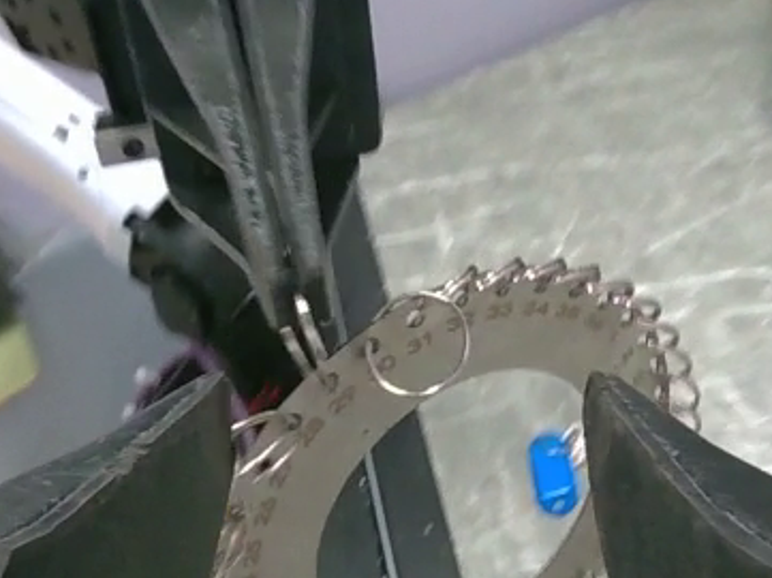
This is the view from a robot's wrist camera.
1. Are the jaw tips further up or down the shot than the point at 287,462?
Up
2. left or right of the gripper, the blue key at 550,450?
Right
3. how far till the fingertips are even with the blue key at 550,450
5.6 inches
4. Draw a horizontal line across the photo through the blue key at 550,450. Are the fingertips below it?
No
